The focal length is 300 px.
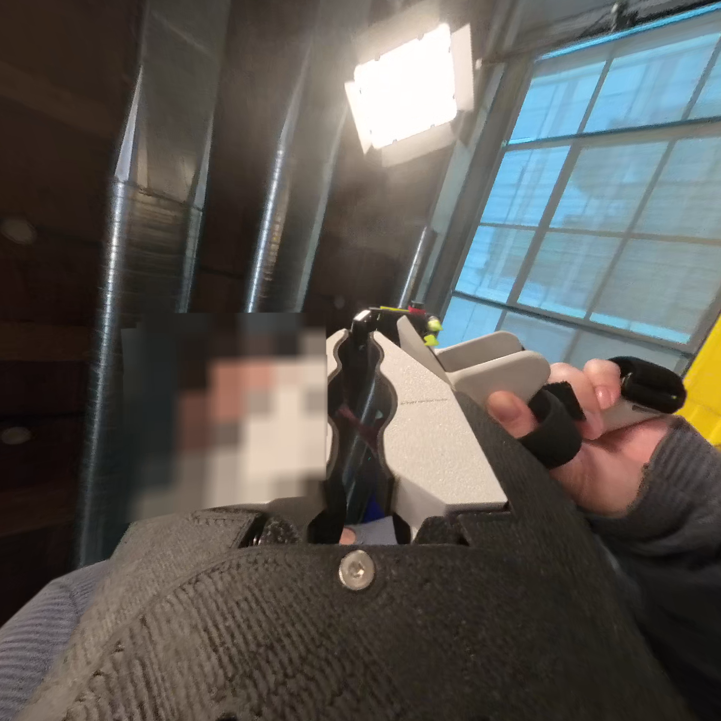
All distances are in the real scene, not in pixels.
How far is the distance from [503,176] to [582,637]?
390.8 centimetres

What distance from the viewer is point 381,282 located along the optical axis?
3.163 metres

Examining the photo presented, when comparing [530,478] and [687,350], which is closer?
[530,478]

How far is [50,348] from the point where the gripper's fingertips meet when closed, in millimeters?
2533

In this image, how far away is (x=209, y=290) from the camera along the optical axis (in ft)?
7.475

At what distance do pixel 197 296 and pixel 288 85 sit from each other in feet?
4.754

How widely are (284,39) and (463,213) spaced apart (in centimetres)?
206.3

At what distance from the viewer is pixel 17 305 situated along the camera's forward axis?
5.574 feet

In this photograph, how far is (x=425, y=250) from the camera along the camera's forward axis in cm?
279.6

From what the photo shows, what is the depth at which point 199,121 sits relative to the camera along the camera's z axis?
61.48 inches

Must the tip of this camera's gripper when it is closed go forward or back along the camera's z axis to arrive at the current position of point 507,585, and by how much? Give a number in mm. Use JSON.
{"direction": "back", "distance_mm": 105}

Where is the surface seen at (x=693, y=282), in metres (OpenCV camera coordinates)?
(2.325, -0.542, 2.112)

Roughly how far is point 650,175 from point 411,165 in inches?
72.86

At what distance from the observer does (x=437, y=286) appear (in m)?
3.298

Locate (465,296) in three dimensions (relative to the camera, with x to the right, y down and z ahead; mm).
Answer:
(1157, -708, 3347)

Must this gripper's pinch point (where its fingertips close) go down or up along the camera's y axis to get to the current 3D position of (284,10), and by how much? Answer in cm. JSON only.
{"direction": "up", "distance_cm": 216.0}

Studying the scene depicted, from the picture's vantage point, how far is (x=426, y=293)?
3.108m

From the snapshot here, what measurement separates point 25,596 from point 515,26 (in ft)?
18.883

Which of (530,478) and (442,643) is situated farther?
(530,478)

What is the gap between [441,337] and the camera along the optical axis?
11.590 ft

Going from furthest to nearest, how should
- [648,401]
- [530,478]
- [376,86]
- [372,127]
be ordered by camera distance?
1. [372,127]
2. [376,86]
3. [648,401]
4. [530,478]

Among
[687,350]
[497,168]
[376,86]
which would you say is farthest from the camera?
[497,168]

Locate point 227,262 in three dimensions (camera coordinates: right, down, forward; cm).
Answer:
(-100.9, -74.2, 228.5)

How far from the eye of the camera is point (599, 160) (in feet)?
8.324

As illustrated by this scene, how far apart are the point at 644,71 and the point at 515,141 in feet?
3.119

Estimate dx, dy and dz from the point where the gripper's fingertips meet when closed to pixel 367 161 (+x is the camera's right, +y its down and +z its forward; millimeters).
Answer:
(57, -1691, 2436)
